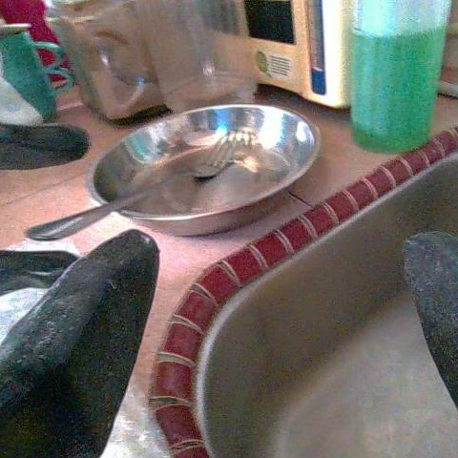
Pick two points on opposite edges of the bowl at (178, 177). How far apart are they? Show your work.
True size ≈ 15.0 cm
Edges: (94, 198), (319, 142)
Size in the image = √((319 - 94)² + (198 - 142)²) = 232 px
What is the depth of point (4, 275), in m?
0.168
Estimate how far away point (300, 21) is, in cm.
30.0
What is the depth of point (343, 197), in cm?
25.7
